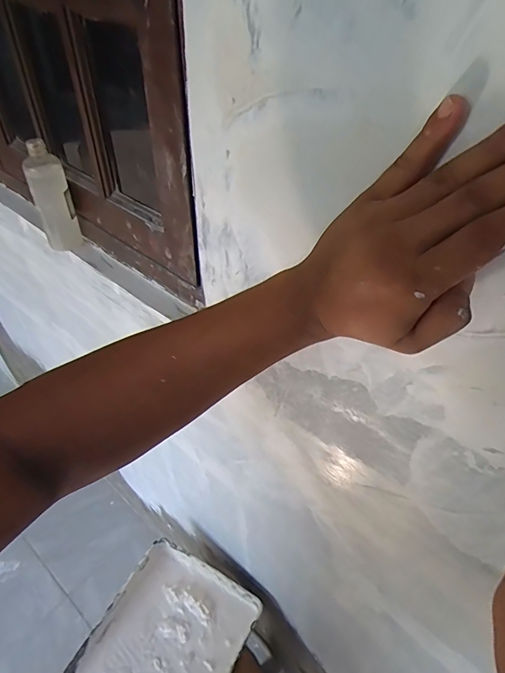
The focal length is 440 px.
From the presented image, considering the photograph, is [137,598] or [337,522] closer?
[337,522]

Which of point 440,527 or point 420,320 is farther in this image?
point 440,527

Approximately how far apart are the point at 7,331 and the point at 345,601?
1280 mm

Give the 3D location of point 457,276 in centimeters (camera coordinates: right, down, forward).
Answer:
(10.5, -3.1, 22.5)

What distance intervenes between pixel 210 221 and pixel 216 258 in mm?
39

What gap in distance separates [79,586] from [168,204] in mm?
1346

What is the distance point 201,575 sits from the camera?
0.958 m

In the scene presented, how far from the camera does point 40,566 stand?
138.1 centimetres

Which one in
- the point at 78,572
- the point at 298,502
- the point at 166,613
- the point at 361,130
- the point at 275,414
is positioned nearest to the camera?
the point at 361,130

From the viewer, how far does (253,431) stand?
22.29 inches

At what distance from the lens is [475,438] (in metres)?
0.329

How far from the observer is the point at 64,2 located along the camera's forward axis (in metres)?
0.458

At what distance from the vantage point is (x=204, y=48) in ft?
1.053

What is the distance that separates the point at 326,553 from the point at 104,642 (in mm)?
566

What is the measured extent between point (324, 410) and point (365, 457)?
6.0cm

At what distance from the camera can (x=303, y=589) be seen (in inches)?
30.60

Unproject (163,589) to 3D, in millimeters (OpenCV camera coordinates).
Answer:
(-193, 548, 951)

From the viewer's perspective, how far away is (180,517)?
117.0 centimetres

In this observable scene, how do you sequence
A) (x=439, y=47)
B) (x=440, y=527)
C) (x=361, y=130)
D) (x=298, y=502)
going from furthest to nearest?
1. (x=298, y=502)
2. (x=440, y=527)
3. (x=361, y=130)
4. (x=439, y=47)

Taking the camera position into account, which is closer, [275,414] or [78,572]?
[275,414]

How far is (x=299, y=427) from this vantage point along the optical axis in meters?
0.493

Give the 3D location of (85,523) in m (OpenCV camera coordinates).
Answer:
(-0.569, 0.634, 1.495)

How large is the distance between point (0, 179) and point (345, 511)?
0.804 metres
